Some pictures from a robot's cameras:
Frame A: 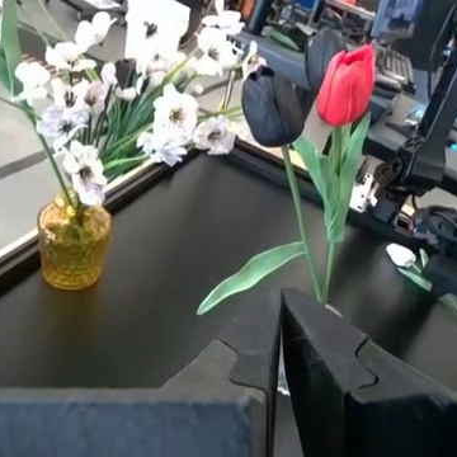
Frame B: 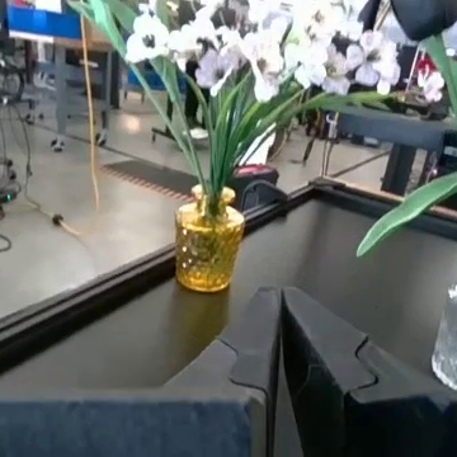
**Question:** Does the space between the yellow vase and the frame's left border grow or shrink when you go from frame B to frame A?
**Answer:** shrink

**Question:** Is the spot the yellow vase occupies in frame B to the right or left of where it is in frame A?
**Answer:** right

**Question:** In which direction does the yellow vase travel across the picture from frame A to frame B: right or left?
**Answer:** right

